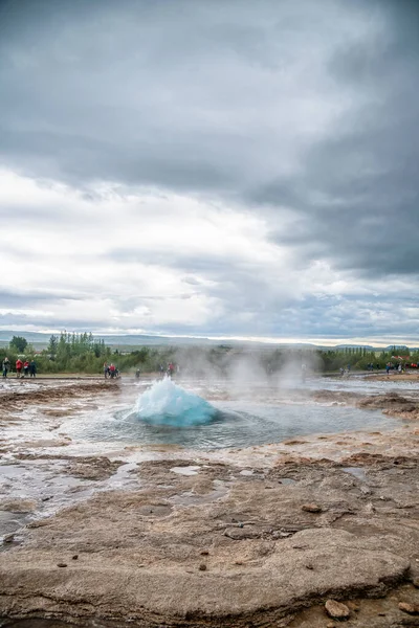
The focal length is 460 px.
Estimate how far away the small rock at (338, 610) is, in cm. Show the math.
Edges: (324, 606), (350, 614)
Actual size ≈ 20.3 cm
Apparent size = √((350 − 324)² + (614 − 606)²) = 27 px
Depth = focal length × actual size / apparent size = 460 × 20.3 / 27 = 345.9 cm
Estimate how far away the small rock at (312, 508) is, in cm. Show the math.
Edges: (301, 507), (321, 510)
Actual size ≈ 25.3 cm
Apparent size = √((321 − 301)² + (510 − 507)²) = 20 px
Depth = focal length × actual size / apparent size = 460 × 25.3 / 20 = 581.9 cm
